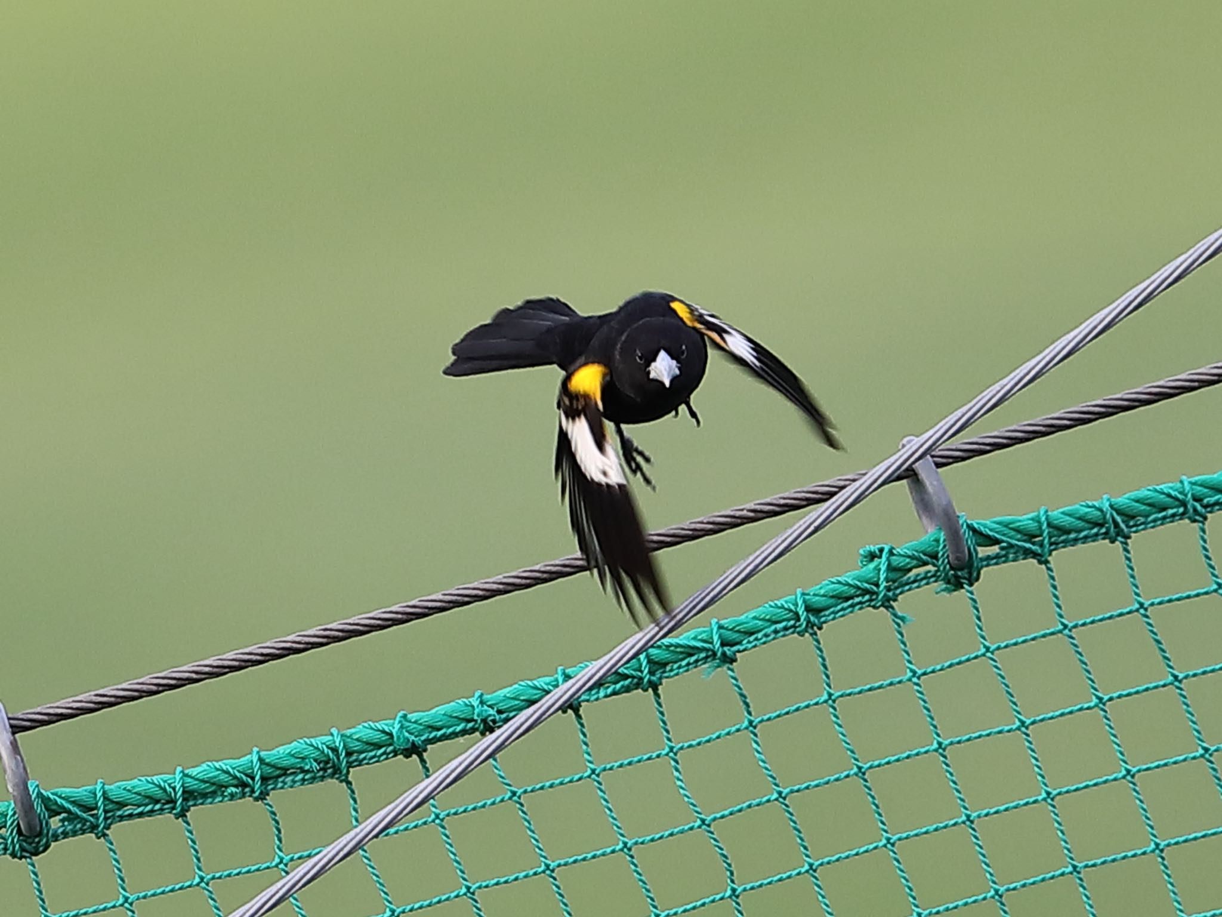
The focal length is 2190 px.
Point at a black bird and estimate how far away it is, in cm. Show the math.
Position in the image: (619, 391)
Edge pixels: (607, 314), (651, 615)
Apparent span = √((651 − 607)² + (615 − 314)²) = 304 px
Physical span ≈ 12.4 cm
Distance from the camera = focal length × physical span ÷ apparent span = 2190 × 12.4 ÷ 304 = 89.3 cm
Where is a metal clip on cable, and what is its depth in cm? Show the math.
Position in the image: (936, 507)
Edge pixels: (904, 437), (963, 568)
Apparent span = √((963 − 904)² + (568 − 437)²) = 144 px
Physical span ≈ 4.7 cm
Distance from the camera = focal length × physical span ÷ apparent span = 2190 × 4.7 ÷ 144 = 71.5 cm
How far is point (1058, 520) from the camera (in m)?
0.736
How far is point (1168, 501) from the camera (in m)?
0.741
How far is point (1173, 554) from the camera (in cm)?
135.9
